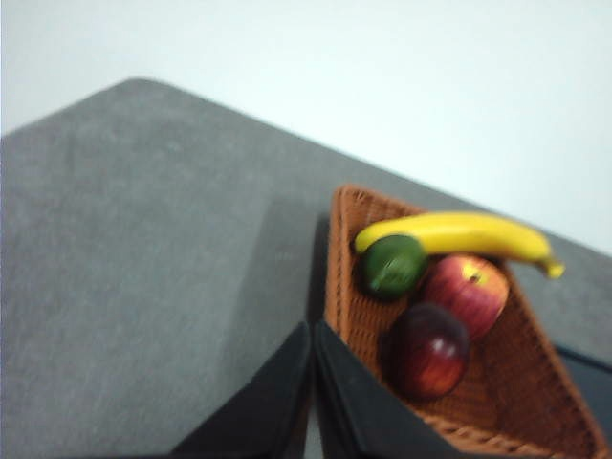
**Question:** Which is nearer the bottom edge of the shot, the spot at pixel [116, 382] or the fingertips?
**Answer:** the spot at pixel [116, 382]

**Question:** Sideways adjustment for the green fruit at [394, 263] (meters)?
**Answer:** right by 0.071 meters

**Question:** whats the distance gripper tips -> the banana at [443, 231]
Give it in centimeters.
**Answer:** 35.4 centimeters

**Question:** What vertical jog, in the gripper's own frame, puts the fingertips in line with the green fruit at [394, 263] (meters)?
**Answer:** down by 0.092 meters

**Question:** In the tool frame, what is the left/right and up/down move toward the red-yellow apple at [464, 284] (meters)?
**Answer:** right by 0.126 meters / down by 0.100 meters

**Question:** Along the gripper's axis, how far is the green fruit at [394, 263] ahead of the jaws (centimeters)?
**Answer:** 24.6 centimeters

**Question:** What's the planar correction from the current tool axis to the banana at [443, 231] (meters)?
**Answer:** right by 0.133 meters / down by 0.088 meters

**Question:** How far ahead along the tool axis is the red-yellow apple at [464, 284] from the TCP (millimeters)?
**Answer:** 221 millimeters

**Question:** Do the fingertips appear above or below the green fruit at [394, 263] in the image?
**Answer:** below

